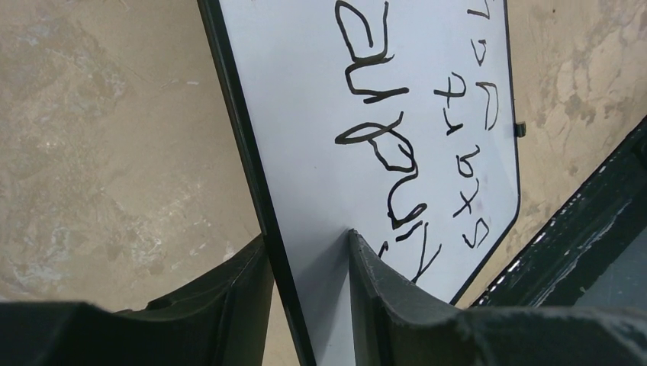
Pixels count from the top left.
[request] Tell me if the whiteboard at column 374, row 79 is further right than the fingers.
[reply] yep
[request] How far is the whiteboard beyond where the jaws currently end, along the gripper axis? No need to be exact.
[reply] 6 cm
